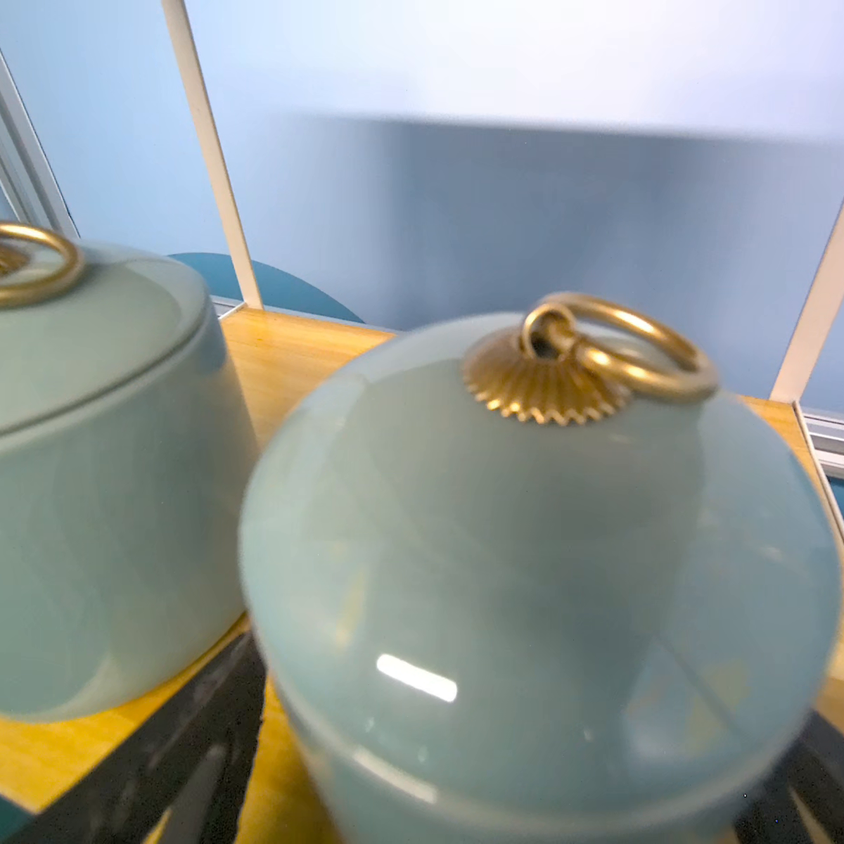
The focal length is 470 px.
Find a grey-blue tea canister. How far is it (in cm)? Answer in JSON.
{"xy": [28, 441], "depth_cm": 8.0}
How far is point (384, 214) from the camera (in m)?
0.408
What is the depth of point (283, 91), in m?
0.386
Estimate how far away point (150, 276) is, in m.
0.106
